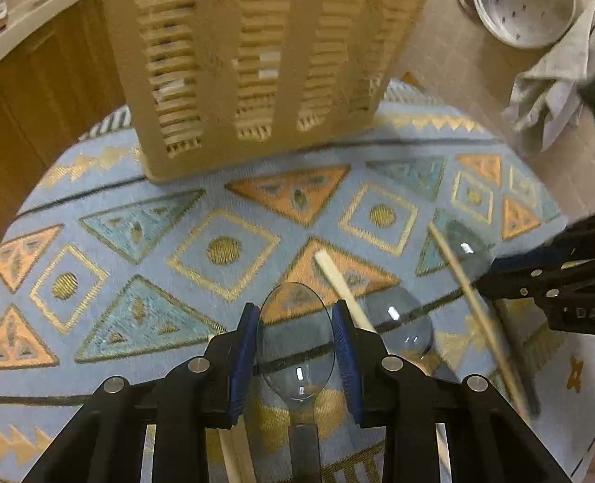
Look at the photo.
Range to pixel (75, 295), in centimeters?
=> 12.6
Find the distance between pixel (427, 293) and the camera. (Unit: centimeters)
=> 16.1
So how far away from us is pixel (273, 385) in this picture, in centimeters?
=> 12.5
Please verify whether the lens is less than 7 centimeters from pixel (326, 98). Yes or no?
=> No
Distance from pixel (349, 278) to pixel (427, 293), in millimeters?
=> 52
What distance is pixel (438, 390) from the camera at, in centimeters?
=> 6.6
